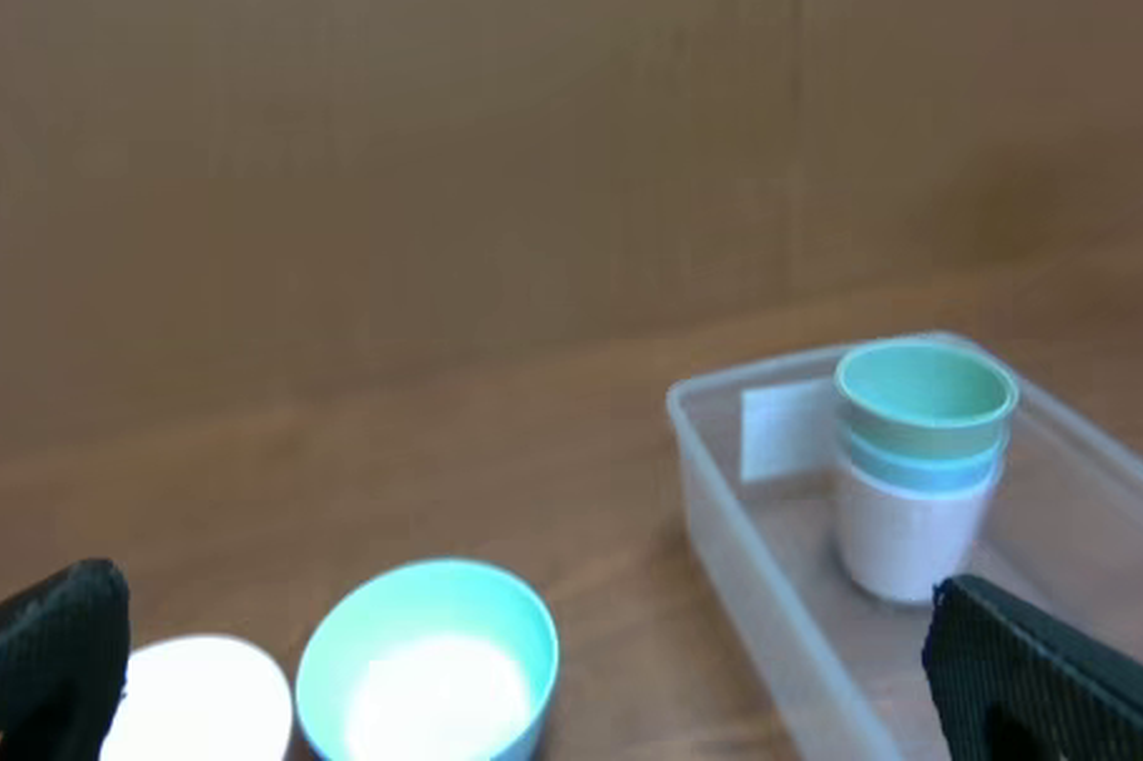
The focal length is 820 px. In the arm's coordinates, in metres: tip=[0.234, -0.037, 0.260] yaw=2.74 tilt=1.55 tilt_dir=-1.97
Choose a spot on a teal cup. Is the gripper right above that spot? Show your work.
Teal cup: pixel (425, 674)
Going straight down, the gripper lands: below the image
Offset right in the image ≈ -0.077 m
Offset up in the image ≈ 0.217 m
Image right, in the arm's axes = (cos(yaw), sin(yaw)) = (cos(2.74), sin(2.74)) = (-0.920, 0.391)
Image up, in the arm's axes = (-sin(yaw), cos(yaw)) = (-0.391, -0.920)
Move = offset right × image right + offset up × image up = -0.077 × (-0.920, 0.391) + 0.217 × (-0.391, -0.920) = (-0.014, -0.230) m
Goal = tip + move = (0.234, -0.037) + (-0.014, -0.230) = (0.220, -0.267) m
Length of the move = √((-0.014)² + (-0.230)²) = 0.230 m
Lined up (within 0.02 m)? 0.230 ≥ 0.02, so no
